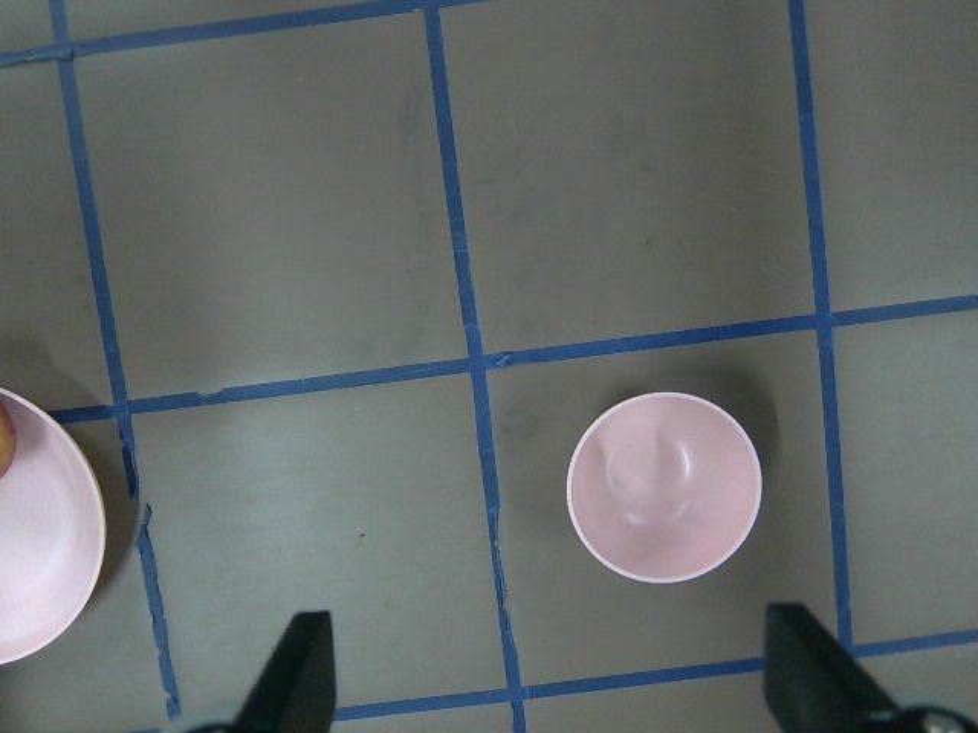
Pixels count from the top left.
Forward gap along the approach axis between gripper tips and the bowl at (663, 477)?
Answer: 0.324 m.
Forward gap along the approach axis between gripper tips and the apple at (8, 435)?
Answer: 0.295 m.
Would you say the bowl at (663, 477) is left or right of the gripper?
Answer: Right for the bowl at (663, 477).
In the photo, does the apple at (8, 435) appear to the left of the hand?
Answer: yes
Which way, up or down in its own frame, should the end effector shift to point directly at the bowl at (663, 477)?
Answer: It's down in the gripper's frame.
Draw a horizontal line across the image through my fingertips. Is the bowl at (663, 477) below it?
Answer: No.
